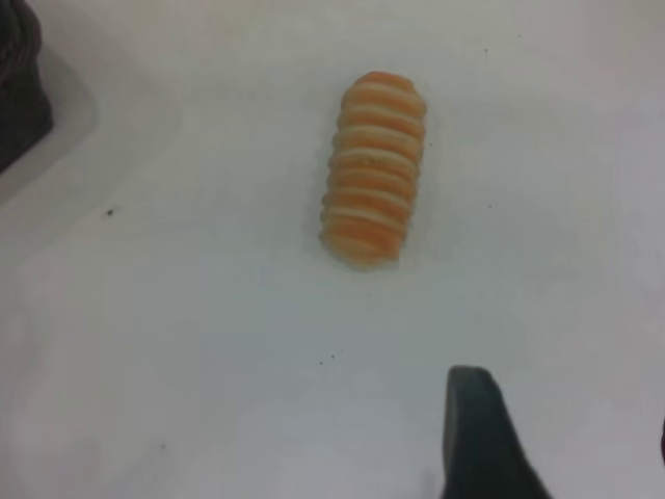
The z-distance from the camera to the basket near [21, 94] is 43.5 cm.
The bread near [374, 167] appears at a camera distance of 42.2 cm.
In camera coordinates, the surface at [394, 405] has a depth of 40.4 cm.
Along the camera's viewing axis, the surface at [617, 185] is 45.6 cm out.
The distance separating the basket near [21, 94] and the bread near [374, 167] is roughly 24.6 cm.
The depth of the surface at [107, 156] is 48.2 cm.
